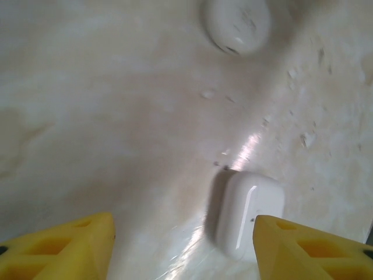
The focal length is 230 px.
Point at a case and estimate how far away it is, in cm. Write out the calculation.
Position in the image: (248, 213)
Edge pixels: (240, 259), (259, 175)
Apparent size = sqrt((259 - 240)**2 + (259 - 175)**2) = 86 px
Physical size ~ 5.7 cm
Distance = focal length * physical size / apparent size = 230 * 5.7 / 86 = 15.2 cm
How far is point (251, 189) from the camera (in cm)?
15.1
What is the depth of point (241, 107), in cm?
17.6
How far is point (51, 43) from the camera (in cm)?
14.0
